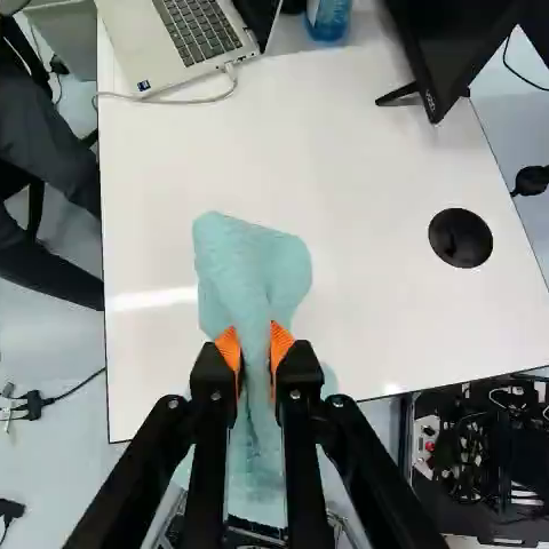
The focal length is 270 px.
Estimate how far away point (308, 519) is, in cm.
8.1
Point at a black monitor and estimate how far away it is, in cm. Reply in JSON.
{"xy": [447, 39], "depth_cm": 32.7}
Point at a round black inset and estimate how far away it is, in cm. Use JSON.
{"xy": [462, 238], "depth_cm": 37.9}
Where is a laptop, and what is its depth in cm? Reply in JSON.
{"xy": [184, 32], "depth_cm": 45.7}
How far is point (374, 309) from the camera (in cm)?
36.0
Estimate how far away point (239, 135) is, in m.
0.42
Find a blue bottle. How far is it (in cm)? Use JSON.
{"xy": [329, 15], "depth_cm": 42.8}
